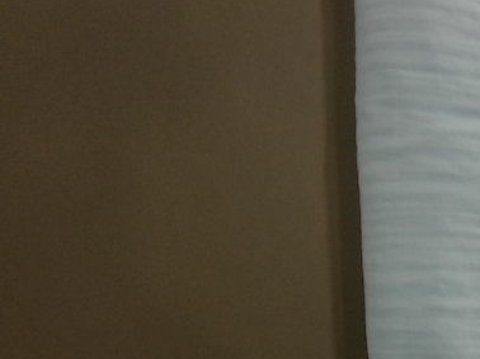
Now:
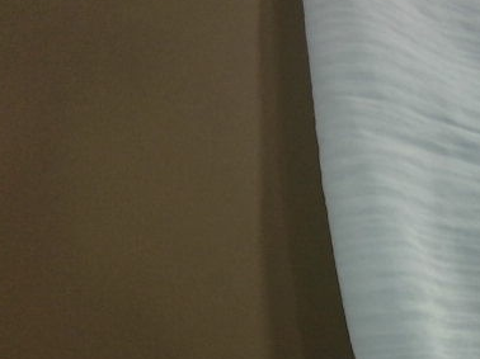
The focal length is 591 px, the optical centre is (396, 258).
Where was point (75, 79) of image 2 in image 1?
[115, 34]
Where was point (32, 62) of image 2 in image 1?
[67, 16]
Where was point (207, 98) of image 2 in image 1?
[261, 54]
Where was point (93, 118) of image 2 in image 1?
[134, 77]
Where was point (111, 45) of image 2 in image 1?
out of view
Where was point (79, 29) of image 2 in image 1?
out of view
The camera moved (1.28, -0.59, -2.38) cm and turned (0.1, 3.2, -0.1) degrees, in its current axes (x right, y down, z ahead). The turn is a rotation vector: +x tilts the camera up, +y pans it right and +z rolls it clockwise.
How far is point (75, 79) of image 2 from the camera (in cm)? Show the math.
Same point in image 1: (115, 34)
Lens distortion: small
Corrected for the turn = (115, 34) rotated by (-0.1, -3.2, 0.1) degrees = (74, 28)
Disparity in y = 28 - 79 = -51 px
Pixels from centre = 28 - 258 = -230 px
Depth = (focal length × move down - pixels from centre × move ahead) / disparity = (591 × (-0.59) - (-230) × (-2.38)) / (-51) = (-348.69 - 547.4) / (-51) = -896.09 / (-51) = 17.6 cm
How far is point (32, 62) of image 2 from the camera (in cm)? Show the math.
Same point in image 1: (67, 16)
Lens distortion: small
Corrected for the turn = (67, 16) rotated by (-0.1, -3.2, 0.1) degrees = (23, 8)
Disparity in y = 8 - 62 = -54 px
Pixels from centre = 8 - 258 = -250 px
Depth = (focal length × move down - pixels from centre × move ahead) / disparity = (591 × (-0.59) - (-250) × (-2.38)) / (-54) = (-348.69 - 595) / (-54) = -943.69 / (-54) = 17.5 cm
